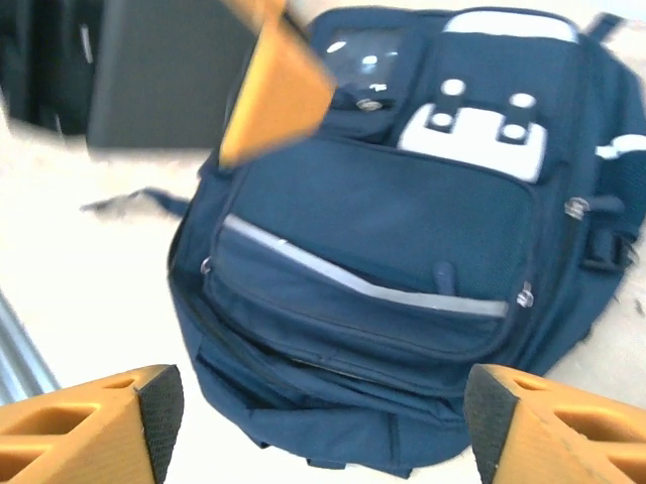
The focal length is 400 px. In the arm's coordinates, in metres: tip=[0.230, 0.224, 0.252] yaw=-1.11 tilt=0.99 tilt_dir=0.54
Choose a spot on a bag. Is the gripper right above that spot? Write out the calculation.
Bag: pixel (416, 274)
Spot straight below the gripper: (365, 438)
Error right in the picture ~ 0.040 m
Error up in the picture ~ 0.095 m
Picture right, in the arm's axes = (cos(yaw), sin(yaw)) = (cos(-1.11), sin(-1.11)) = (0.445, -0.896)
Picture up, in the arm's axes = (-sin(yaw), cos(yaw)) = (0.896, 0.445)
Move = error right * picture right + error up * picture up = 0.040 * (0.445, -0.896) + 0.095 * (0.896, 0.445) = (0.103, 0.006) m
Goal = tip + move = (0.230, 0.224) + (0.103, 0.006) = (0.333, 0.230) m
Length of the move = sqrt(0.103**2 + 0.006**2) = 0.103 m
Lined up (within 0.02 m)? 0.103 >= 0.02, so no
